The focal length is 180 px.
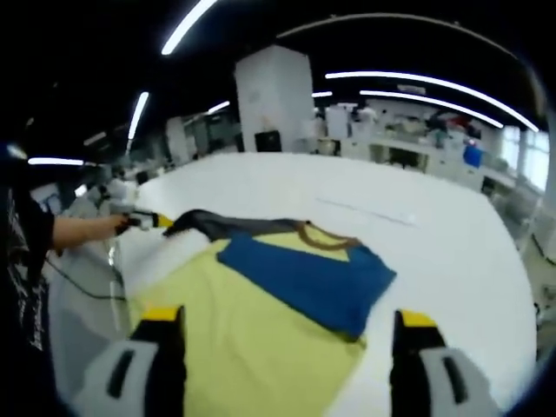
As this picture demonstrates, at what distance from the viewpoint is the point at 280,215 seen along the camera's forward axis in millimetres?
462

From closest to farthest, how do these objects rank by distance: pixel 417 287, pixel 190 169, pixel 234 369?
pixel 234 369 → pixel 417 287 → pixel 190 169

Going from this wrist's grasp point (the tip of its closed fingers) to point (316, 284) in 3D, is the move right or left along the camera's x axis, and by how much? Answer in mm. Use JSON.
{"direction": "right", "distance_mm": 39}

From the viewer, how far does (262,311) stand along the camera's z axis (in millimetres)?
242

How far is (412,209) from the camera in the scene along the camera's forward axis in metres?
0.41

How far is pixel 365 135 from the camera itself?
6.569ft

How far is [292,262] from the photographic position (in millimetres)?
323

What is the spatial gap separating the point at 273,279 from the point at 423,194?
558mm

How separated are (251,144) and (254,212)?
3004mm

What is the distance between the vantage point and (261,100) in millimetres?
2551

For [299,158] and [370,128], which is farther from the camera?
[370,128]

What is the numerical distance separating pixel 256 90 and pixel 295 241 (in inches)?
124.88

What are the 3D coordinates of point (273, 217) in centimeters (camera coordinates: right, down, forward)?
(-2.9, -1.7, 45.9)

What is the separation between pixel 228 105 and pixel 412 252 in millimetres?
4841

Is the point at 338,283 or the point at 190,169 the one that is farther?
the point at 190,169

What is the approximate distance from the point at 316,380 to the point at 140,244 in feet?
1.86

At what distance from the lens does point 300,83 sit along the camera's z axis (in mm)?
2609

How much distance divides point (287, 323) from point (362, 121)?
2.51m

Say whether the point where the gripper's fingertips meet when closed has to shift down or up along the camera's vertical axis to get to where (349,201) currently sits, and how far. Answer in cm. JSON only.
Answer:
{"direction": "up", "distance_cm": 11.7}

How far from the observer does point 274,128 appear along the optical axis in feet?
8.91

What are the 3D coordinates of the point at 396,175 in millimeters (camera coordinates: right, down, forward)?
(474, -210, 657)

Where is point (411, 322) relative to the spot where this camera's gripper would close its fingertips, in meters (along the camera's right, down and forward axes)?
(0.059, -0.001, -0.055)

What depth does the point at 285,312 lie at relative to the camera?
0.24m

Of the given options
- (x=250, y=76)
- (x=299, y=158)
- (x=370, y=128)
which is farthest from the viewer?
(x=250, y=76)

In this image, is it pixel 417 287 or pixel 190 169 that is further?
pixel 190 169

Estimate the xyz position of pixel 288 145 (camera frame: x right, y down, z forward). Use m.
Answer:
(0.064, -1.321, 2.870)

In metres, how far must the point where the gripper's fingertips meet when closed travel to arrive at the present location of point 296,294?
0.15
